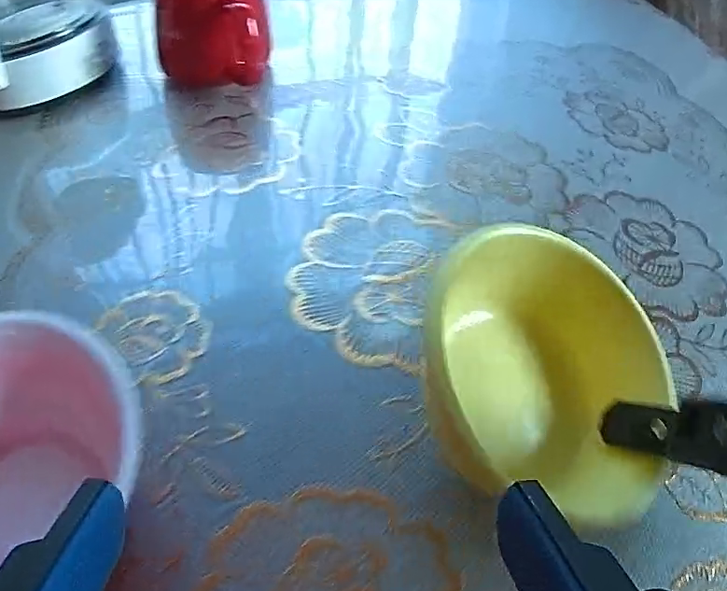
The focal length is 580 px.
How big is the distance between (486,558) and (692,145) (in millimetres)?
387

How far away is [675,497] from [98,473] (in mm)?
244

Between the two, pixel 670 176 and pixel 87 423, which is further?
pixel 670 176

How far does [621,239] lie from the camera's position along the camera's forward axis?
1.056ft

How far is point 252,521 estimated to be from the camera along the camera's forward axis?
19.9 centimetres

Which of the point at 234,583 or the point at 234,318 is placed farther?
the point at 234,318

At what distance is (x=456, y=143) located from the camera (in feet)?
1.216

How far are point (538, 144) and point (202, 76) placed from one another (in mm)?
246

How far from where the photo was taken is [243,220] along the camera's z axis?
30.6cm

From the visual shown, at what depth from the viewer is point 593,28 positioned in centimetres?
56.3

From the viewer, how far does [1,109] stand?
363 mm

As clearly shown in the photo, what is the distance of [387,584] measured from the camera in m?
0.187

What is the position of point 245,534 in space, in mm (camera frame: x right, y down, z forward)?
(-42, 88, 196)

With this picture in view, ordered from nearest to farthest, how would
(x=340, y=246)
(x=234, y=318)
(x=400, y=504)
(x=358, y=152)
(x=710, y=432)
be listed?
1. (x=710, y=432)
2. (x=400, y=504)
3. (x=234, y=318)
4. (x=340, y=246)
5. (x=358, y=152)

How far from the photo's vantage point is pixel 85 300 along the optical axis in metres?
0.263

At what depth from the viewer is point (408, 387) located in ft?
0.801

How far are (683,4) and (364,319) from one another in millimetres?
914

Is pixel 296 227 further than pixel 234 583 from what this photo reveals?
Yes

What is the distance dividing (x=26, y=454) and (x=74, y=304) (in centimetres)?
8.4

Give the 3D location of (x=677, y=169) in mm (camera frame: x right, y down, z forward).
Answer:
(241, -98, 384)

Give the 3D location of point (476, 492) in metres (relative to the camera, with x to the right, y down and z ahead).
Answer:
(0.046, 0.077, 0.214)

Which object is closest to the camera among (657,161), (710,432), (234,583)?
(710,432)

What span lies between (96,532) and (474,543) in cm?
15.0
